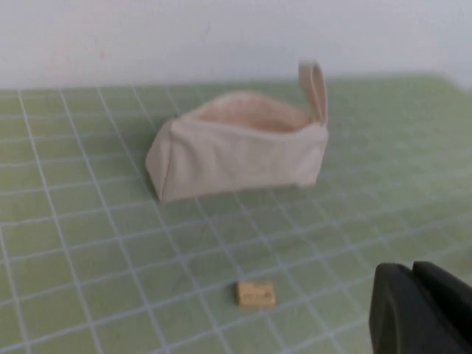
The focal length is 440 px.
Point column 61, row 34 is 2.7 in above the table.
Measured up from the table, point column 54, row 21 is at 3.3 in.
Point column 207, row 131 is 3.8 in above the table.
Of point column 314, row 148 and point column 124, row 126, point column 124, row 126 is lower.
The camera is 13.2 in above the table.
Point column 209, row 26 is 3.4 in above the table.
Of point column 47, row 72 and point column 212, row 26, point column 47, row 72 is lower.
